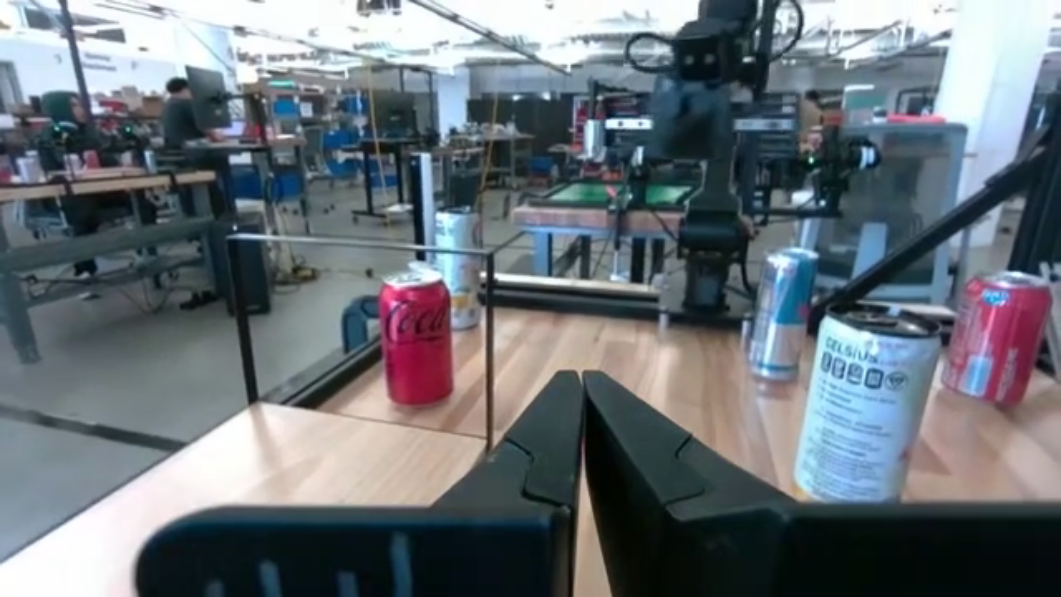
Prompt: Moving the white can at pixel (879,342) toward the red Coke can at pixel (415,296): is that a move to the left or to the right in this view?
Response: left

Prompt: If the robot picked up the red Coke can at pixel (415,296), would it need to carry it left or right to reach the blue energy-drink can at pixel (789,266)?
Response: right

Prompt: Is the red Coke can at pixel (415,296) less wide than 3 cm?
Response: no

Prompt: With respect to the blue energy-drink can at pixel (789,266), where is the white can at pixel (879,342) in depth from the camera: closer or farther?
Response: closer

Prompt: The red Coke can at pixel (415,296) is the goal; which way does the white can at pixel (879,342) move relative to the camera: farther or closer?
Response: farther

